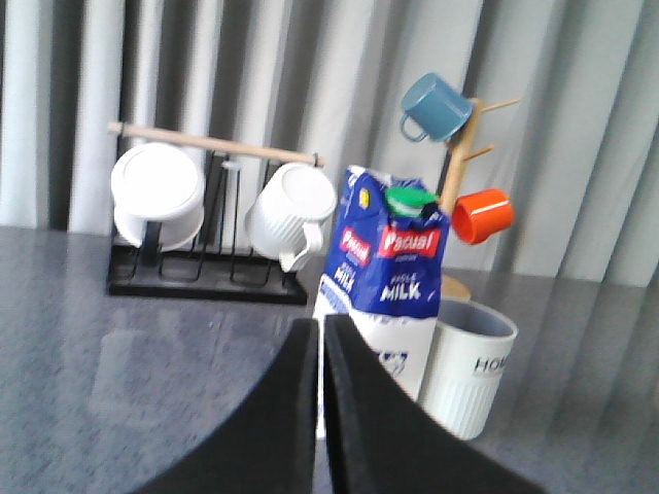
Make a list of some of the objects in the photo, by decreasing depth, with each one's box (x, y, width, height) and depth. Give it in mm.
orange mug: [452, 188, 62, 57], 712 mm
wooden mug tree: [438, 98, 82, 201], 710 mm
blue mug: [401, 73, 73, 69], 657 mm
black dish rack: [107, 150, 200, 155], 655 mm
white mug: [245, 163, 92, 109], 534 mm
white mug: [111, 143, 94, 108], 487 mm
white mug: [419, 298, 99, 141], 385 mm
blue milk carton: [314, 166, 136, 233], 341 mm

